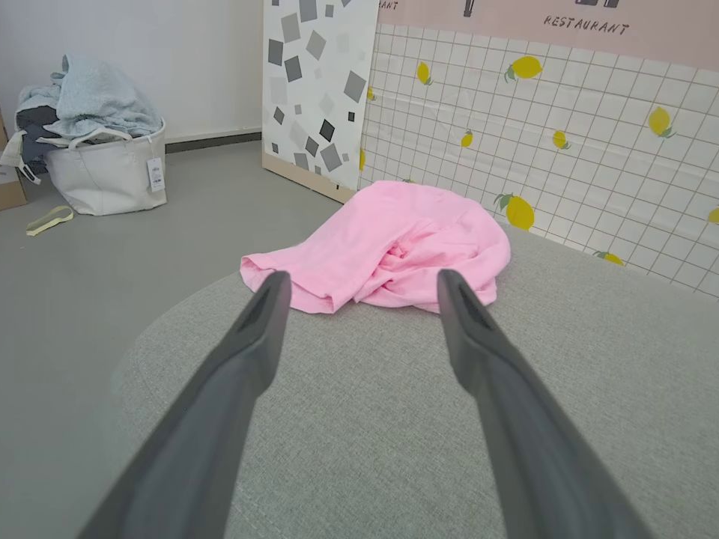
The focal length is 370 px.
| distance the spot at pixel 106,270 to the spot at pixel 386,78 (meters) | 1.011 |
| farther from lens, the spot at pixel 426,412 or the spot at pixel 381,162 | spot at pixel 381,162 |
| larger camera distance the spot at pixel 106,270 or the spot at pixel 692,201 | spot at pixel 106,270 |
